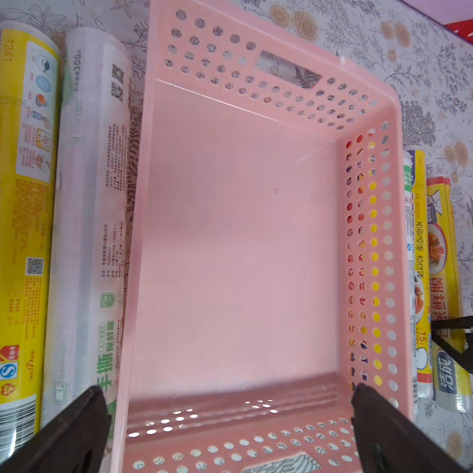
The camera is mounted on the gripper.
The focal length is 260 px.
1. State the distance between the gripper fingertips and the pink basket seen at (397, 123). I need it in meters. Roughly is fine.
0.29
